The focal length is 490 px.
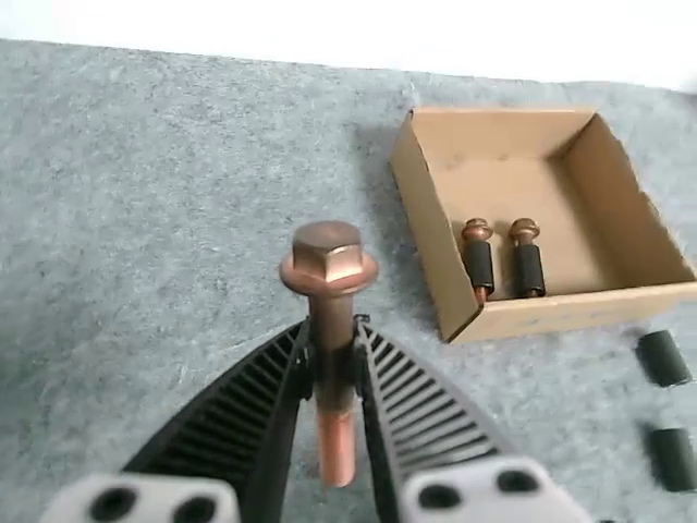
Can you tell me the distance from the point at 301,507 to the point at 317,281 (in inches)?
7.18

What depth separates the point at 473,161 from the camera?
38.6 centimetres

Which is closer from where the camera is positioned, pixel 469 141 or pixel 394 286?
pixel 394 286

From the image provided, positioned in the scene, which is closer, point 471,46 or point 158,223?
point 158,223

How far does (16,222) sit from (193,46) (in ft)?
0.62

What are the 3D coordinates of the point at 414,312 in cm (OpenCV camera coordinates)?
(4.1, 3.2, 30.8)

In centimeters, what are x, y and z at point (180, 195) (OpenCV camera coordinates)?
(-11.0, -4.2, 32.0)

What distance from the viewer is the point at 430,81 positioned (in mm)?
432

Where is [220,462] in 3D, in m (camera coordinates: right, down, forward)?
(-0.021, 0.033, 0.082)

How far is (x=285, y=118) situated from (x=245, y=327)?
0.571 feet

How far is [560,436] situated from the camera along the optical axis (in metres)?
0.28

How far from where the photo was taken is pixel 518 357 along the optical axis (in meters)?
0.31

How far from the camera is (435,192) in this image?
0.30 meters

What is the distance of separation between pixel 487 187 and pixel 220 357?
0.763 ft

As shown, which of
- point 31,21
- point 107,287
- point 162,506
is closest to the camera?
point 162,506

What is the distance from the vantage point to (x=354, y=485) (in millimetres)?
249

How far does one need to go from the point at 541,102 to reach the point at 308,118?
0.22m

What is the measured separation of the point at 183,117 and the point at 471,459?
1.110 feet

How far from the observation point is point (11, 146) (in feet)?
1.03

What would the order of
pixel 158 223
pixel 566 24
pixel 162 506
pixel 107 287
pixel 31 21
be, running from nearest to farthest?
pixel 162 506, pixel 107 287, pixel 158 223, pixel 31 21, pixel 566 24

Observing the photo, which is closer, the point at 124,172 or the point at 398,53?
the point at 124,172

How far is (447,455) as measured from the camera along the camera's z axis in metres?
0.08

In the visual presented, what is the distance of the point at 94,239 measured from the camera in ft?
0.96
